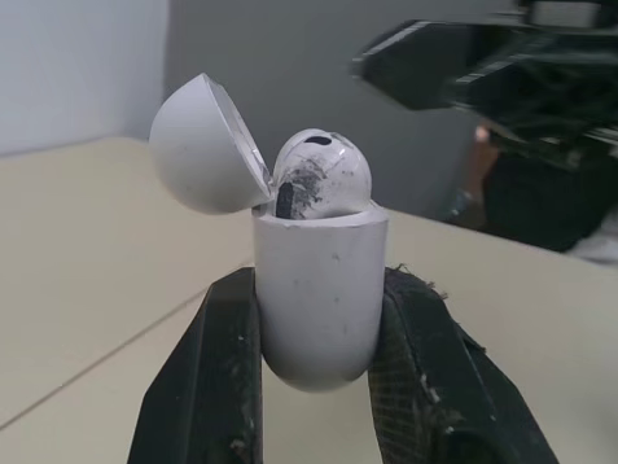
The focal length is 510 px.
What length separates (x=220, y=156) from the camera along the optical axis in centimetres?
7.4

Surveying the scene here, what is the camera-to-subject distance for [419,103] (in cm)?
16.0

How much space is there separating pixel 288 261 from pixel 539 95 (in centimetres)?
11.2

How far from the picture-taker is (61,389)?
0.879ft

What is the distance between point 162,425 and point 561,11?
6.71 inches

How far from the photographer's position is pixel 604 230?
99.4 centimetres

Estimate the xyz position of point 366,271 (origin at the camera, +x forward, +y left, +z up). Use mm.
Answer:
(75, -8, -6)

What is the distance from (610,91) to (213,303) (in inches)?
5.23

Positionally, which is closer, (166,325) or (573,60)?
(573,60)

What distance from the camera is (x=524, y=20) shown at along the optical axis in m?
0.169

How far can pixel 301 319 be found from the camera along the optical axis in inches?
2.92

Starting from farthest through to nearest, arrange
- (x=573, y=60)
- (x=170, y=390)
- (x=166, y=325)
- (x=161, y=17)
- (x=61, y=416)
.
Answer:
1. (x=161, y=17)
2. (x=166, y=325)
3. (x=61, y=416)
4. (x=573, y=60)
5. (x=170, y=390)

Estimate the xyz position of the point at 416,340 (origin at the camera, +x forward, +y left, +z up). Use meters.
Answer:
(0.069, -0.014, -0.014)

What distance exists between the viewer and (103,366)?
0.963 ft

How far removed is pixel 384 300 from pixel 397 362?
0.012 meters

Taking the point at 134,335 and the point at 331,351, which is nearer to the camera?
the point at 331,351

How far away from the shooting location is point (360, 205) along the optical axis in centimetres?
7.7

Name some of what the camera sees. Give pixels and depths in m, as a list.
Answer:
- earbud case (320, 298): 0.073 m
